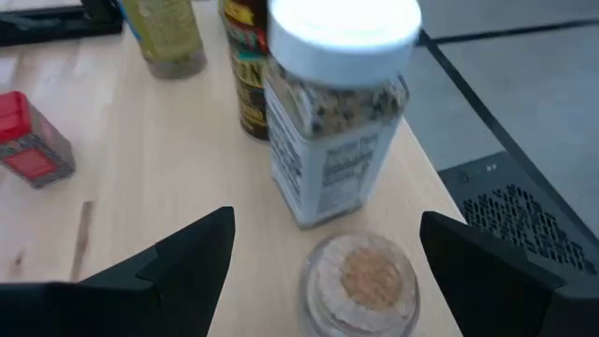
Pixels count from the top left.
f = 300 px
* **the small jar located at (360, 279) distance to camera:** 9 cm.
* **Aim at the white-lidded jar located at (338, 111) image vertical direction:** Up.
